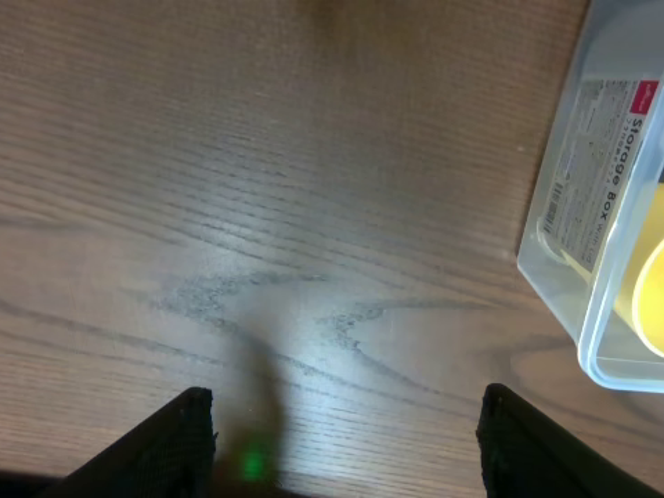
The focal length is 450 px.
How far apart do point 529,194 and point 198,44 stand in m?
0.200

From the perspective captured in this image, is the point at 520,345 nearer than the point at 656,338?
No

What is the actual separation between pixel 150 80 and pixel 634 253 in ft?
0.790

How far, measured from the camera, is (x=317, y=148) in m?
0.247

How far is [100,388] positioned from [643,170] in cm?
32.5

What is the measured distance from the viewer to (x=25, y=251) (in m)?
0.262

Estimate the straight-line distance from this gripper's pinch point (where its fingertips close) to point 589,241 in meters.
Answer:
0.148

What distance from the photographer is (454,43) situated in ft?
0.753

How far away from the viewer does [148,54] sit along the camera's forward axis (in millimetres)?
226

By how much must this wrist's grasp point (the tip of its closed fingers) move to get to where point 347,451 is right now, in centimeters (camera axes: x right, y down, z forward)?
(1.2, 11.5, 23.4)

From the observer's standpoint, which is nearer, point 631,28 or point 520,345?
point 631,28

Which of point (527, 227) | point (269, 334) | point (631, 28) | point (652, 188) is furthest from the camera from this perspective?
point (269, 334)

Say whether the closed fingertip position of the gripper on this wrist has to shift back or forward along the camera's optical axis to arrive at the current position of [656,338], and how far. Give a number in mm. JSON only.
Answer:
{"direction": "forward", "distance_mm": 99}

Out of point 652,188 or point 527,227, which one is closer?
point 652,188

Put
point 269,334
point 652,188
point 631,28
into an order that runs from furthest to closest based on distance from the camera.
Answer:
point 269,334 → point 631,28 → point 652,188

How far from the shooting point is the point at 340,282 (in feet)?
0.910

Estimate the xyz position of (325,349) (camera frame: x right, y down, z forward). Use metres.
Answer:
(-0.004, 0.066, 0.295)

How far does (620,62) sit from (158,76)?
216 millimetres

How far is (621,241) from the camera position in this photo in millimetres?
168

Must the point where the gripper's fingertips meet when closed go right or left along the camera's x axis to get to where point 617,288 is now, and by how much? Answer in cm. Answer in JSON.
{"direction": "right", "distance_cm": 11.2}

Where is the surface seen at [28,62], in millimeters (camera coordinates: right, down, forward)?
(-152, -93, 225)

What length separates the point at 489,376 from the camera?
0.309 metres

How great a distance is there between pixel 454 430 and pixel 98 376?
9.83 inches

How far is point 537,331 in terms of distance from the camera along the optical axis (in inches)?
11.69

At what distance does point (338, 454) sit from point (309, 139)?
0.749ft

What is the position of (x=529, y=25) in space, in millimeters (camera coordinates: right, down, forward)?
(101, -114, 228)

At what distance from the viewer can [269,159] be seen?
24.8cm
